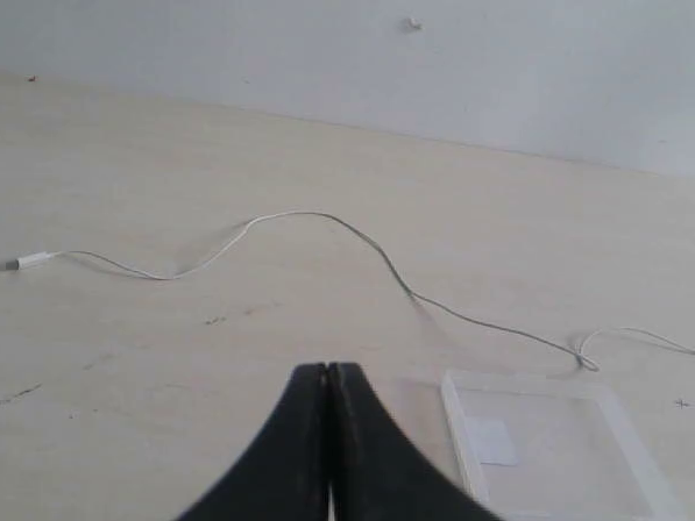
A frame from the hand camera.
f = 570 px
Q: Still short of the case seen at (555,448) after the jaws advance 42 centimetres straight ahead? Reply YES or NO.
A: NO
Q: how far left-right is the case seen at (555,448) relative to the hand
Roughly is fine. Don't use digits.
A: right fourteen centimetres
